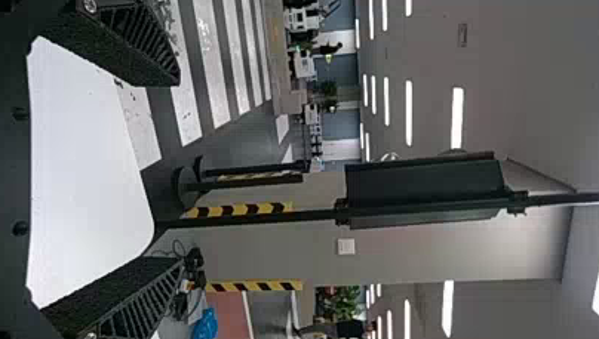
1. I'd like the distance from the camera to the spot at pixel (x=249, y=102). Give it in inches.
That's 180.4 in.
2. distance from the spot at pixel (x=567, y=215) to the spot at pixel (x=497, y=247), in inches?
Around 19.7 in.
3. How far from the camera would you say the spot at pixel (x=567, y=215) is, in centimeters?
220.2 cm or so.
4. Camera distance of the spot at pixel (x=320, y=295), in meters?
10.716 m, roughly.
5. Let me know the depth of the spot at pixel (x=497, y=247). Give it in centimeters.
About 230.3 cm.
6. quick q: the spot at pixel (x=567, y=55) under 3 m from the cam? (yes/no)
yes
